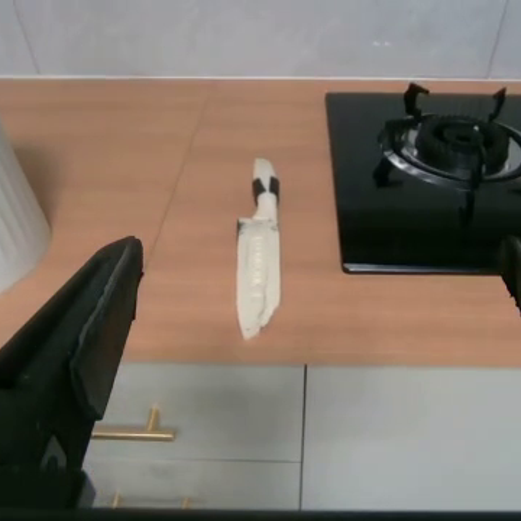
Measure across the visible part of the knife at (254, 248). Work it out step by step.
True size ~ 4.2 cm
Endpoints: (238, 248), (280, 248)
Apparent size = 280 - 238 = 42 px
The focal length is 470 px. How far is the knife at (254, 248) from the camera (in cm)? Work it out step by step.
Distance from the camera = focal length * true size / apparent size = 470 * 4.2 / 42 = 47.0 cm
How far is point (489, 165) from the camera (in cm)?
59.9
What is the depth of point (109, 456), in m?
0.585
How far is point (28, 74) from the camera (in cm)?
86.3
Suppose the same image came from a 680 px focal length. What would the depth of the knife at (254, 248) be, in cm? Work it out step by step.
Distance from the camera = focal length * true size / apparent size = 680 * 4.2 / 42 = 68.0 cm
